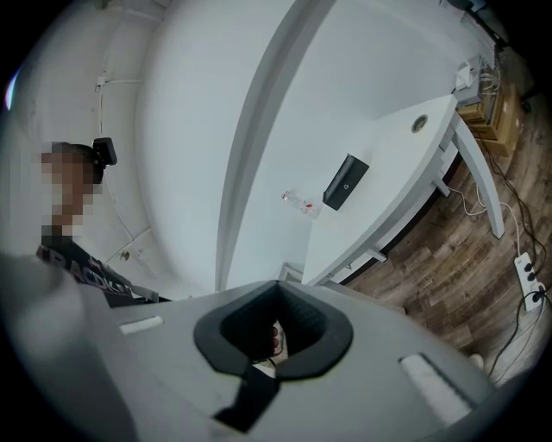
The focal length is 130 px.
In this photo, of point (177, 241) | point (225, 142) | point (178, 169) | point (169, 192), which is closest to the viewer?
point (225, 142)

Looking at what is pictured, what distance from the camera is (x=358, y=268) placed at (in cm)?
113.5

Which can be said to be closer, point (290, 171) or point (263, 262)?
point (290, 171)

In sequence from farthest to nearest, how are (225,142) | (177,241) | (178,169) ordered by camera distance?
(177,241), (178,169), (225,142)

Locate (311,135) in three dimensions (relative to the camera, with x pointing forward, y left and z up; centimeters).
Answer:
(69.8, -20.9, 50.0)

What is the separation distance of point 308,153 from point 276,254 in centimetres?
92.7

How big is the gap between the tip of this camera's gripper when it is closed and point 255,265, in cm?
143.9

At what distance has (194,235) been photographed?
1.345 metres

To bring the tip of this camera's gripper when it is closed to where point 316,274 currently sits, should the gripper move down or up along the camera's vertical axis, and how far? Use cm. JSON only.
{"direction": "down", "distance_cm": 15.9}

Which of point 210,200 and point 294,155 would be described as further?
point 210,200

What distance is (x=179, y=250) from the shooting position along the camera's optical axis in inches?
68.15

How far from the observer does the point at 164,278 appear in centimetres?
233.4

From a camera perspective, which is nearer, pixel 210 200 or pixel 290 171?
pixel 290 171

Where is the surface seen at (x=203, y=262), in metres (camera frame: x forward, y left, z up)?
(1.588, 0.994, -0.589)

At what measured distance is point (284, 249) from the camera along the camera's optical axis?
1.185 meters

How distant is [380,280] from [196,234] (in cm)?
188.0

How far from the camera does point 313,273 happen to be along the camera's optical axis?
0.490 m

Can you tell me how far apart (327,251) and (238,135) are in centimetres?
81.7

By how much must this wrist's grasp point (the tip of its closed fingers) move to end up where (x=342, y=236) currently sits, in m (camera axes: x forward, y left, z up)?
(0.307, -0.230, -0.009)

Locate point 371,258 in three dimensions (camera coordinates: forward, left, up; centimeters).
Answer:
(103.3, -87.5, -37.1)

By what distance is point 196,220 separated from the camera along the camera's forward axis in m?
1.201

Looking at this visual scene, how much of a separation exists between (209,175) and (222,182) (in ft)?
0.458

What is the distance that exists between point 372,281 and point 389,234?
46.3 cm

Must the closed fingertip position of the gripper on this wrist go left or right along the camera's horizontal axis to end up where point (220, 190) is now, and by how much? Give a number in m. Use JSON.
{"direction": "left", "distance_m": 0.418}

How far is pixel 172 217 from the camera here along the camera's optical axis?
136.4 cm

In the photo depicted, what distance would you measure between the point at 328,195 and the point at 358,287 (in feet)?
3.673

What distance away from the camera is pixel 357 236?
33.2cm
